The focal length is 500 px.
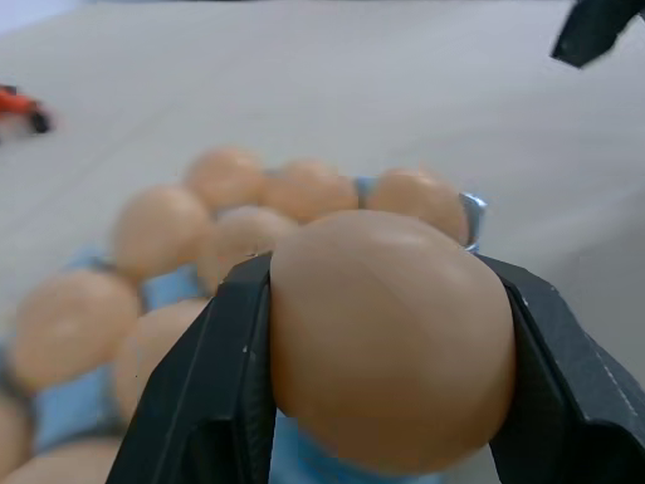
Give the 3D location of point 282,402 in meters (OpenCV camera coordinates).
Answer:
(-0.006, 0.025, 0.079)

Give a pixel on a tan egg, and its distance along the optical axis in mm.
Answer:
(387, 336), 70 mm

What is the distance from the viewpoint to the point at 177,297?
17.1 centimetres

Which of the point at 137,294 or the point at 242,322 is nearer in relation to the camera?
the point at 242,322

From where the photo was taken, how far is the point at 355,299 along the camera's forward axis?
0.073 m

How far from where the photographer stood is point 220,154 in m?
0.222

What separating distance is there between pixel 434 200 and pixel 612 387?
143mm

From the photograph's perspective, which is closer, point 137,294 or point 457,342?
point 457,342

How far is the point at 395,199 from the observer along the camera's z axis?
0.666 feet

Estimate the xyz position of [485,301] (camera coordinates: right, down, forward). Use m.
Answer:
(0.024, 0.009, 0.073)

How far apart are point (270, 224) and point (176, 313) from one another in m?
0.049

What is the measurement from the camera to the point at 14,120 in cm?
42.3

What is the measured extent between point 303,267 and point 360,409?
23 mm

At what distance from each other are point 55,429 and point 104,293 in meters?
0.040

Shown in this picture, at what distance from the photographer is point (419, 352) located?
0.225 ft

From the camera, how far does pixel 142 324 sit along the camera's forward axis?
153 mm

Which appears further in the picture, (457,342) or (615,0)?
(615,0)

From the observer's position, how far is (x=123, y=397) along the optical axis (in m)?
0.141
